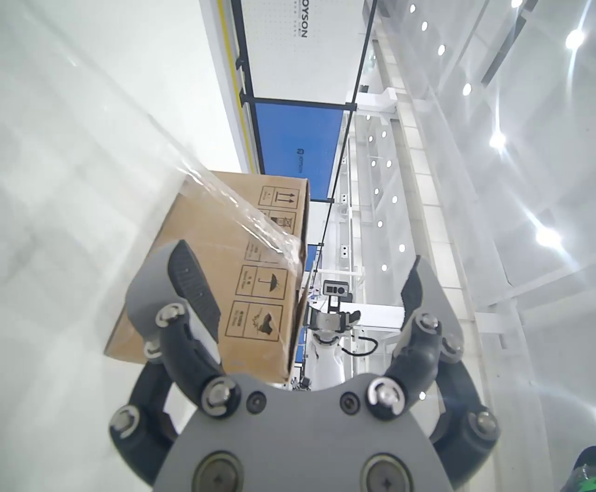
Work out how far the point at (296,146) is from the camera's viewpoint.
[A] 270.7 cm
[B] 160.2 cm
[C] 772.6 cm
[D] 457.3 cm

A

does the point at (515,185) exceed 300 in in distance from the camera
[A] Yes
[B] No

B

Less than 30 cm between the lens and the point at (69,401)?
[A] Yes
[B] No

A

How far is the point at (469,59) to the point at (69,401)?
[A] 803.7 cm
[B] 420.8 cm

A

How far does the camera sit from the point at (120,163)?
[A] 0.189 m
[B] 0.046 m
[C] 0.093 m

A

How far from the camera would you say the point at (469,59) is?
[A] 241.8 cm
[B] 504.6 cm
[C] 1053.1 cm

B

